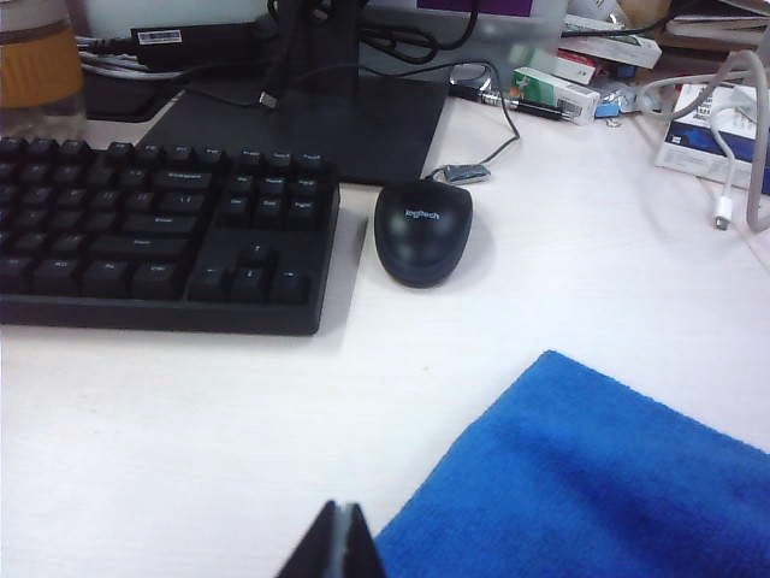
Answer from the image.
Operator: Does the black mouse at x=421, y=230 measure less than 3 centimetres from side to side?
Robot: Nope
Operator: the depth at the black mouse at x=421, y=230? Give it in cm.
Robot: Around 31.8 centimetres
